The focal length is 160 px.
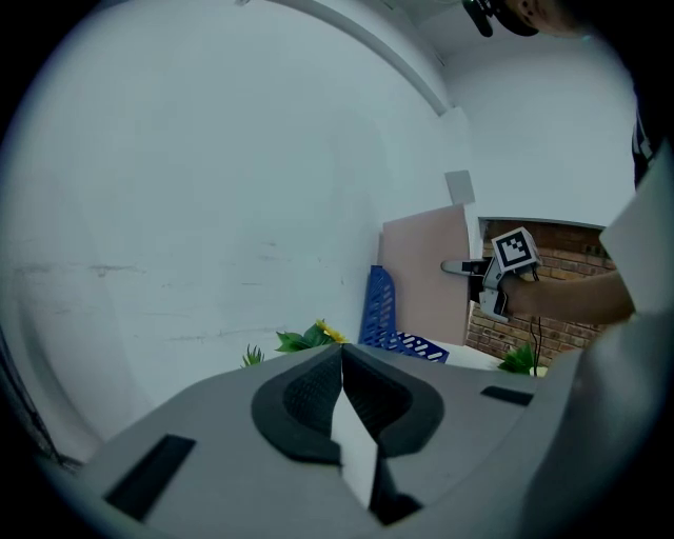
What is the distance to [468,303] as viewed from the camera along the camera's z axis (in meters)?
0.285

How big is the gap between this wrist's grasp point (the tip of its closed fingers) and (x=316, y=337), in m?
0.280

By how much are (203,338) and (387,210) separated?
2.039 feet

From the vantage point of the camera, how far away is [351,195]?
1.381ft

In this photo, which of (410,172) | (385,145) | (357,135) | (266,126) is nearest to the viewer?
(266,126)

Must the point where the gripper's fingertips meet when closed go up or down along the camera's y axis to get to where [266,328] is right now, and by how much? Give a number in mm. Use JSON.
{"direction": "down", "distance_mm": 93}

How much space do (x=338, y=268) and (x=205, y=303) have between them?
1.071 feet

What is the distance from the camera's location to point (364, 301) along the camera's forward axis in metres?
0.504

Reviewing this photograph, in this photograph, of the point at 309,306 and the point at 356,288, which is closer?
the point at 309,306

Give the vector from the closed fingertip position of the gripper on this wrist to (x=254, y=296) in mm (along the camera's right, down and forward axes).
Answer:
(-187, 10, 212)

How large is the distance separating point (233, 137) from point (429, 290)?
565mm

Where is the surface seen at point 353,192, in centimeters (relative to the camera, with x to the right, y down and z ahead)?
(4.8, -21.3, 42.4)

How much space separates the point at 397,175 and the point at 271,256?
518 mm

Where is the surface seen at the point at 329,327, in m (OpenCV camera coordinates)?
(-0.016, 0.134, 0.338)

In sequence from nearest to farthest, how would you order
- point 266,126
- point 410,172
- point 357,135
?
1. point 266,126
2. point 357,135
3. point 410,172

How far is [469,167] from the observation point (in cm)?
67.4

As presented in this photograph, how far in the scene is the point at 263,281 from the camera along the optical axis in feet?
1.082

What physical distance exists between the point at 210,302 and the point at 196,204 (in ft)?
0.647

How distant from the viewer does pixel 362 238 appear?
1.522 ft

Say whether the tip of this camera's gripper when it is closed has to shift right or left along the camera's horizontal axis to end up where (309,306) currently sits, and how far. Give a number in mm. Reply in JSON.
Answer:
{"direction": "left", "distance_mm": 78}

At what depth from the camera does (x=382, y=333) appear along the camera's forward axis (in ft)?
1.411

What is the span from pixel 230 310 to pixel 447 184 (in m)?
1.149

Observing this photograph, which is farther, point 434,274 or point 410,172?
point 410,172

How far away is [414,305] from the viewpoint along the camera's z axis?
0.383m

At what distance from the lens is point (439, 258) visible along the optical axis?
0.340 m

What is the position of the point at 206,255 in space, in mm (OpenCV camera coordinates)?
(-254, -24, 261)

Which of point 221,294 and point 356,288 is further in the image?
point 356,288
